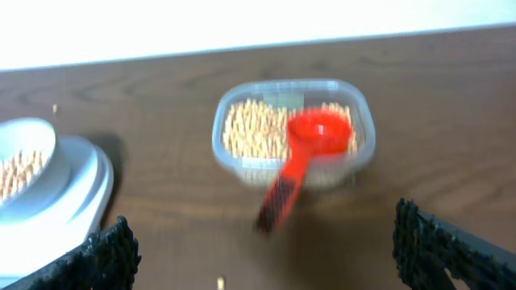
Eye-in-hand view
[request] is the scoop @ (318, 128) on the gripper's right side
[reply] yes
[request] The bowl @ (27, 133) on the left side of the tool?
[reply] yes
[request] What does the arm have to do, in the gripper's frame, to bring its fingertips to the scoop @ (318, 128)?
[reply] 64 millimeters right / 27 millimeters down / 182 millimeters forward
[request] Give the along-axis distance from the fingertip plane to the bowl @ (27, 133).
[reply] roughly 199 millimeters
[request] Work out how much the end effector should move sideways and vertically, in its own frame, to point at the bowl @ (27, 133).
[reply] 260 millimeters left / 40 millimeters down
